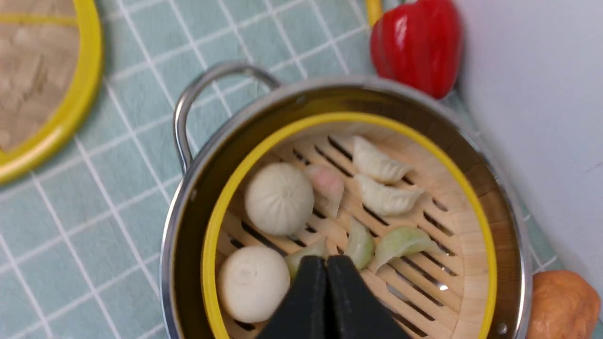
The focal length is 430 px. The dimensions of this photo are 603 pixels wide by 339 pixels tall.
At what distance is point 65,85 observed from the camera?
33.4 cm

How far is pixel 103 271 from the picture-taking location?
0.333 m

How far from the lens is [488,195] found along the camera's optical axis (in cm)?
32.0

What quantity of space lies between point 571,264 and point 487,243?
5.53 inches

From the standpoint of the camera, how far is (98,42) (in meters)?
0.344

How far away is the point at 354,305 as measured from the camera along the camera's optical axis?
0.088 m

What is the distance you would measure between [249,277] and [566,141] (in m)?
0.269

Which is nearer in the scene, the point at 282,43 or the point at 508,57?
the point at 508,57

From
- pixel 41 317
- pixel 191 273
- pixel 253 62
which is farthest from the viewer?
pixel 253 62

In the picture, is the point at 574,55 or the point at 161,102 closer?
the point at 574,55

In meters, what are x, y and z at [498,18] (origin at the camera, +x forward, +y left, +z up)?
(0.331, -0.145, 0.122)

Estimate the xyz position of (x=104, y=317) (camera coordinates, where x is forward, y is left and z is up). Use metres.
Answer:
(0.328, 0.157, -0.107)

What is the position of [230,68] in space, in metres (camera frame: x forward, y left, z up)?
(0.300, 0.056, 0.076)

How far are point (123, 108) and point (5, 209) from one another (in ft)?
0.385

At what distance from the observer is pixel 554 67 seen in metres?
0.317

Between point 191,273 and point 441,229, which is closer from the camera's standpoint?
point 191,273

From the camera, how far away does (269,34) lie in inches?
15.55

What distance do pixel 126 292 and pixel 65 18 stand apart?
222 millimetres

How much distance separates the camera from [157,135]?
0.361 metres

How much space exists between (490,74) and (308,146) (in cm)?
17.6

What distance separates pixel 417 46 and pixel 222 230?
21.8 cm

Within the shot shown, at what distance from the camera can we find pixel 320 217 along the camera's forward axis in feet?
1.071

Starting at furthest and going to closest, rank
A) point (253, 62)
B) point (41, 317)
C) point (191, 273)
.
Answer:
point (253, 62), point (41, 317), point (191, 273)
